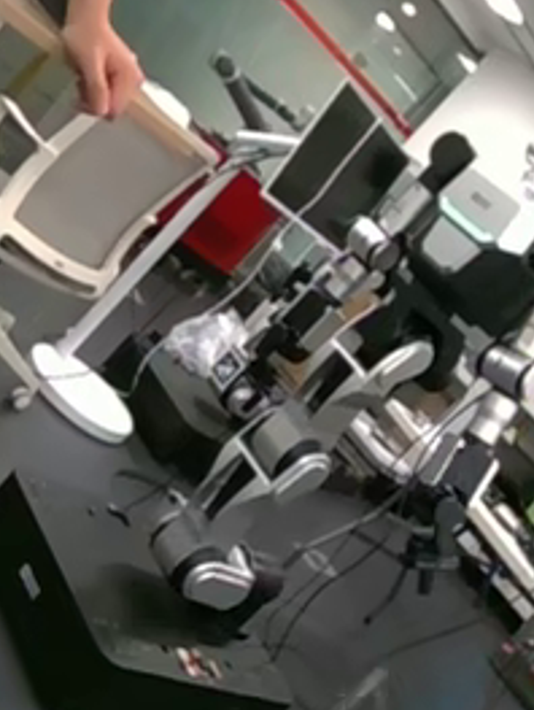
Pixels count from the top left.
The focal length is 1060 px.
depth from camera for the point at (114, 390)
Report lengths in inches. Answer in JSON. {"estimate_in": 156.1}
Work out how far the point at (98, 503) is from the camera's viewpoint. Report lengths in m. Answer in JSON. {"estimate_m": 2.686}
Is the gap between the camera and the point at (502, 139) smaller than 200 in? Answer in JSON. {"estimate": false}
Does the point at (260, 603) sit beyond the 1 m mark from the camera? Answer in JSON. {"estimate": true}
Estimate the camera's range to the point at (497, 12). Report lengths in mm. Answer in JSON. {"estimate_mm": 6757}
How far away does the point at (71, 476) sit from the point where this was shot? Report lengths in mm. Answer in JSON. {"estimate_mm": 3174}
